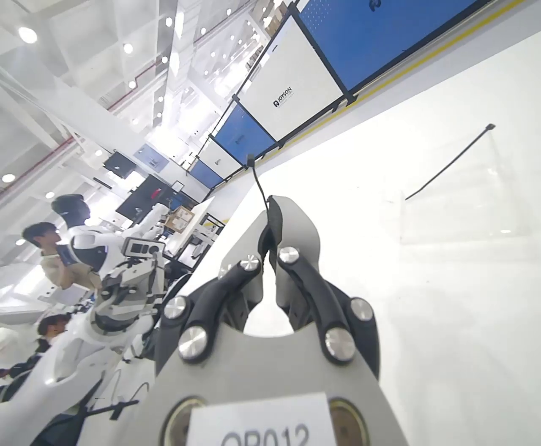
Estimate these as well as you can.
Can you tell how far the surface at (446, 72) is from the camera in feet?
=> Approximately 4.2 ft.
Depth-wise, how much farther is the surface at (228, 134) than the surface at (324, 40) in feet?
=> Approximately 4.4 ft.
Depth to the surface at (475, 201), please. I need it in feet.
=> Approximately 0.6 ft.
